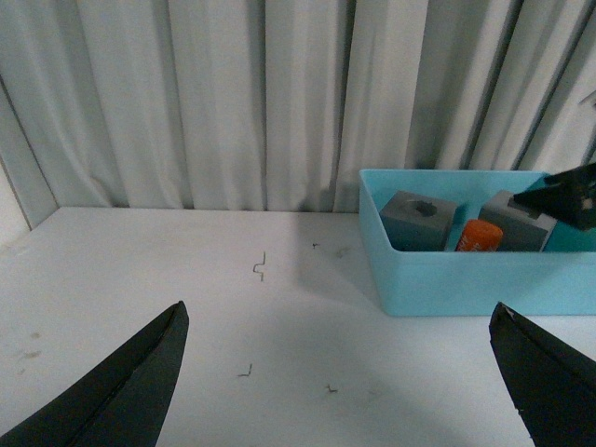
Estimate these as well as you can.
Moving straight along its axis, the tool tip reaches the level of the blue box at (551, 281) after 26cm.
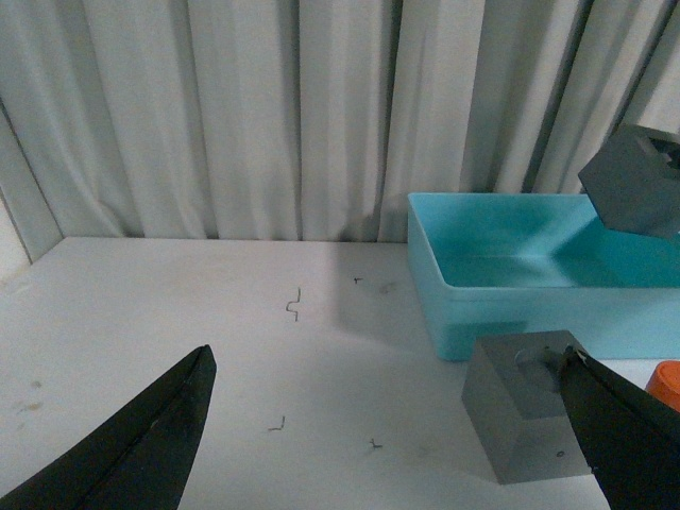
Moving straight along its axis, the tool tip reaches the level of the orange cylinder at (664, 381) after 16cm.
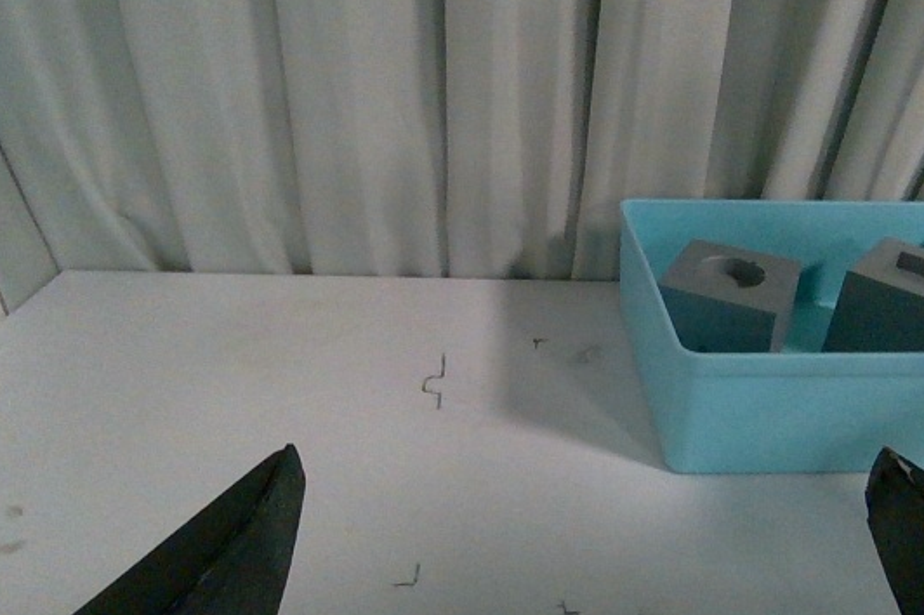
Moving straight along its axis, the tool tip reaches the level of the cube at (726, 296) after 35cm.
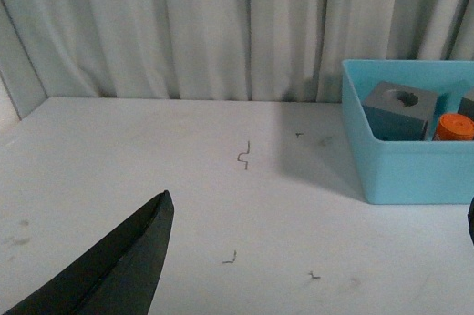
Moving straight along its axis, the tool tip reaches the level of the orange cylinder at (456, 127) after 32cm.
